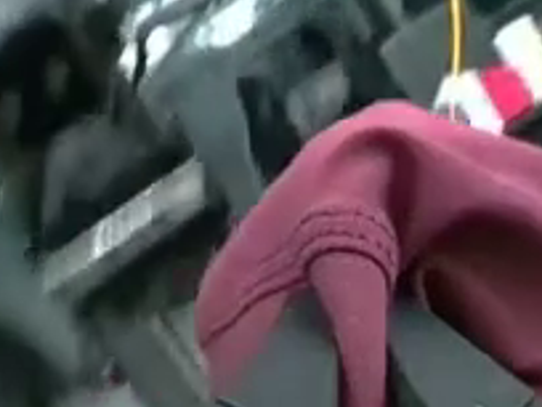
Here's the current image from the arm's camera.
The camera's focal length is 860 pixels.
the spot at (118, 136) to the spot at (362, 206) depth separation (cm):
19.6
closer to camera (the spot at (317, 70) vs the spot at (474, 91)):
spot at (317, 70)
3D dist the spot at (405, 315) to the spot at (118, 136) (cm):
21.2
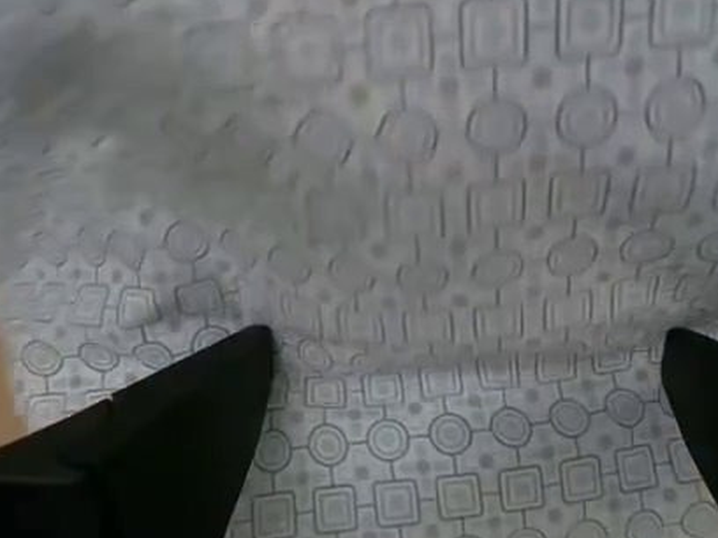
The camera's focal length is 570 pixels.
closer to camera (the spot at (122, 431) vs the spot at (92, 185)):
spot at (122, 431)
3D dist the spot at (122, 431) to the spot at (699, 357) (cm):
8.4
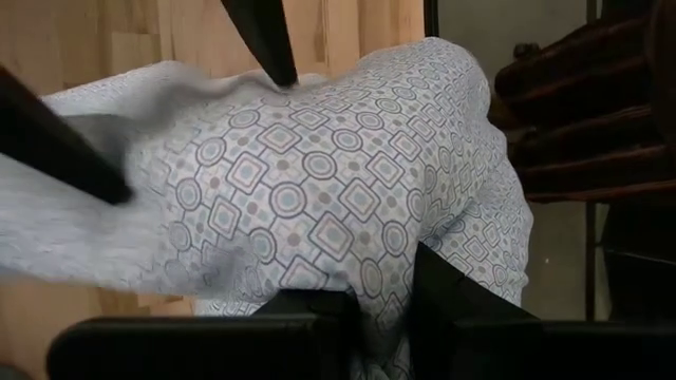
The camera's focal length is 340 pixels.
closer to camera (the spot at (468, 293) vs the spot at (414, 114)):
spot at (468, 293)
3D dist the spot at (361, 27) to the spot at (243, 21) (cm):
36.6
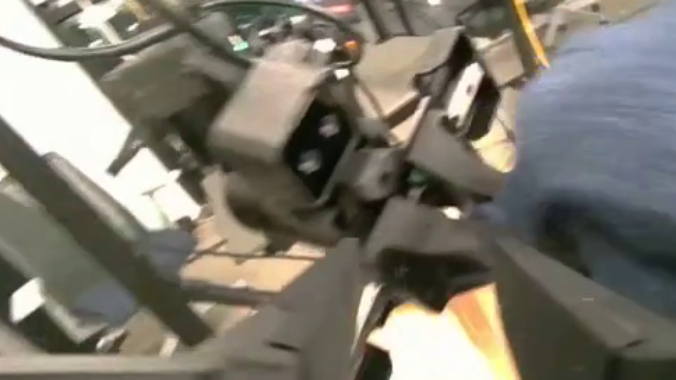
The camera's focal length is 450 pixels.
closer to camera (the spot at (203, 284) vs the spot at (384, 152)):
spot at (384, 152)
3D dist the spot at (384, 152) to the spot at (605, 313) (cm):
14.5
